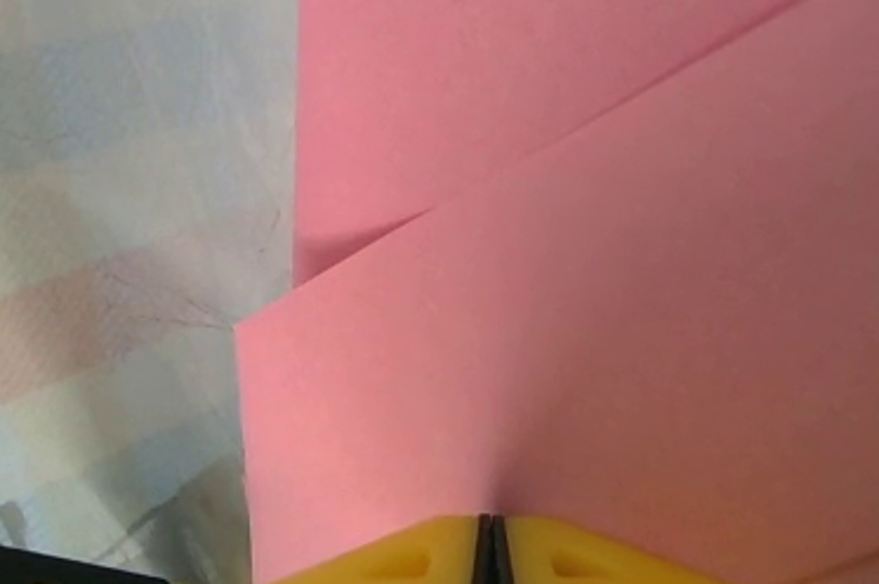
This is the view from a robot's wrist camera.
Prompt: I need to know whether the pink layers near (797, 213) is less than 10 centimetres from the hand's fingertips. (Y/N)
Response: Y.

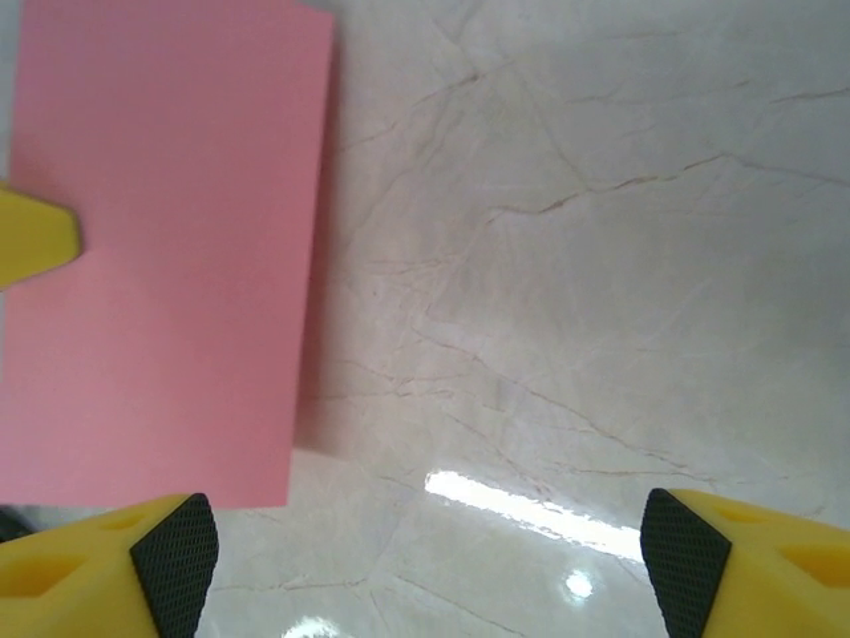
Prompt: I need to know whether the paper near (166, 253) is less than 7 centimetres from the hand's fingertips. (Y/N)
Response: N.

